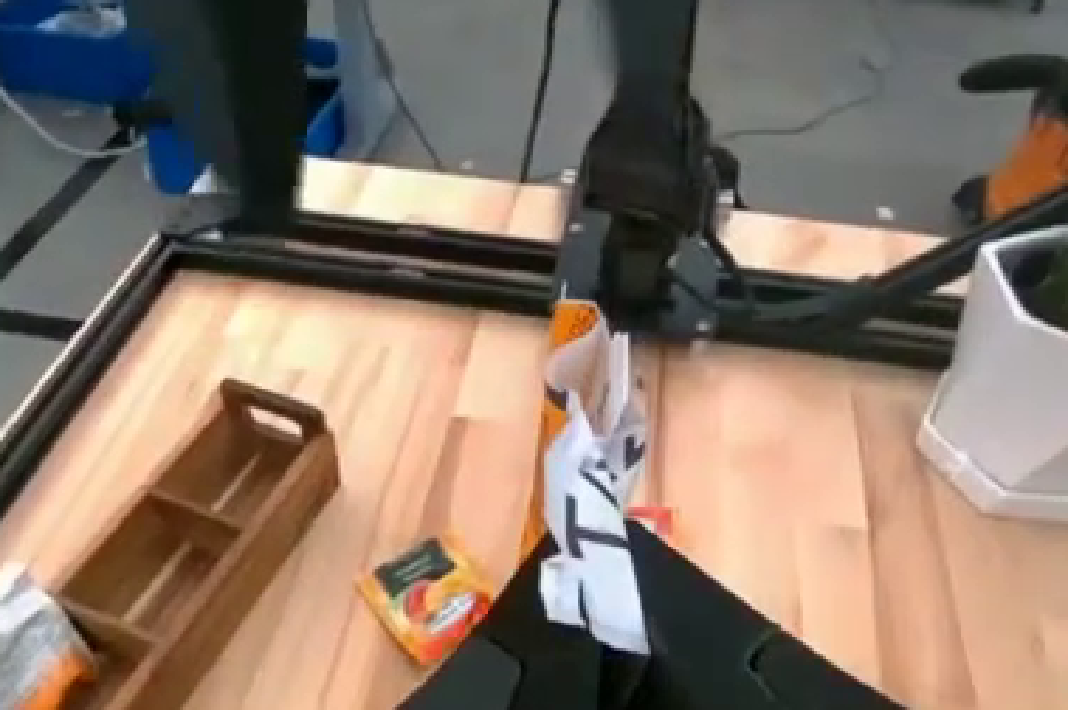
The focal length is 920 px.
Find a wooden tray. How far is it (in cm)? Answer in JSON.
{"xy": [156, 595], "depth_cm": 51.0}
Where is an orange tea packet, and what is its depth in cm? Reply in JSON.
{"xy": [426, 593], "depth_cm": 52.2}
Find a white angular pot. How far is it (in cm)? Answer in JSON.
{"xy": [1052, 409], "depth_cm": 52.1}
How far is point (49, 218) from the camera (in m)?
2.28
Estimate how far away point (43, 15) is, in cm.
276.3
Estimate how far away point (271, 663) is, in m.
0.49
